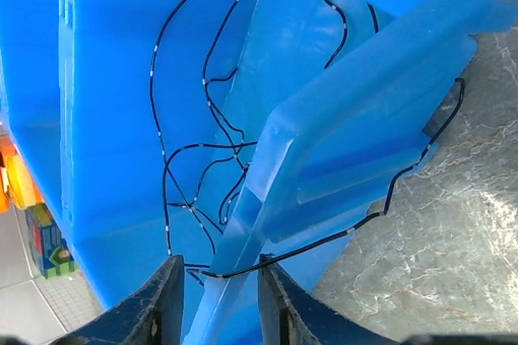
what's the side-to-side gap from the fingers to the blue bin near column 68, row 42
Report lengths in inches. Maybe 2.9 in to the left.
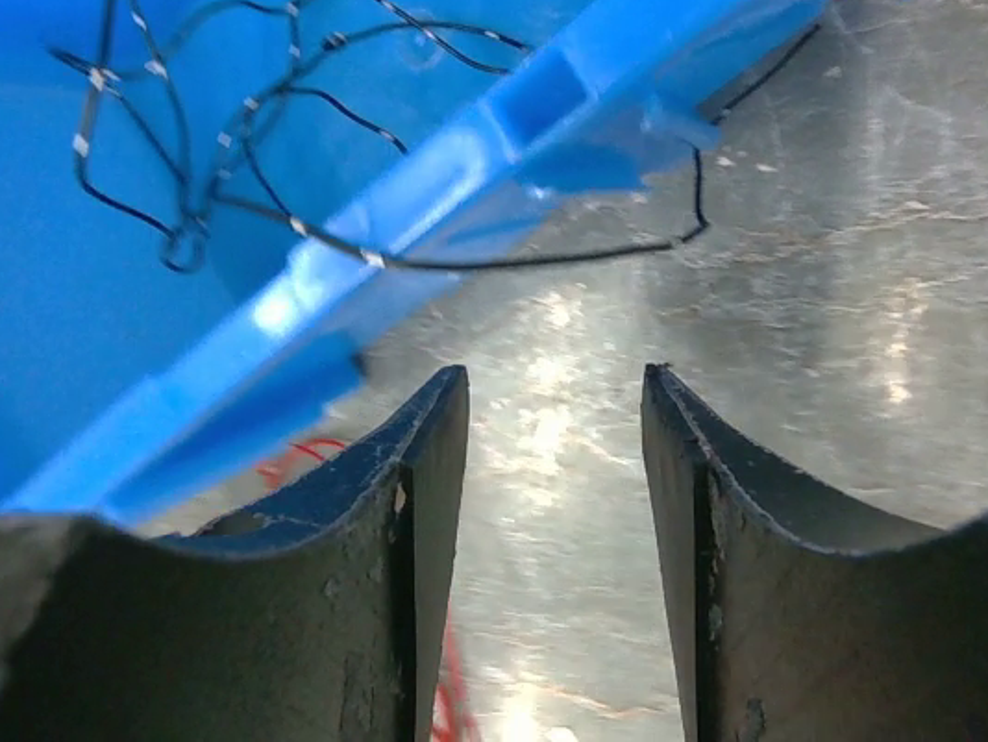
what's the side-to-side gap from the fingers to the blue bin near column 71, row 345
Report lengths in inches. Maybe 5.2 in to the left.
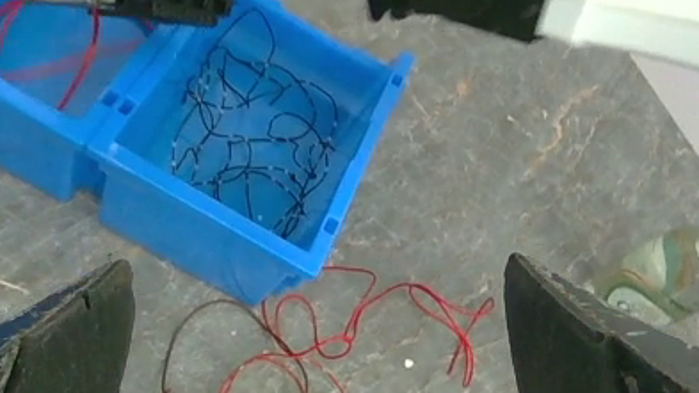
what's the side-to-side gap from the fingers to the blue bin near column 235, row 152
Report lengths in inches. Maybe 2.7 in to the left.
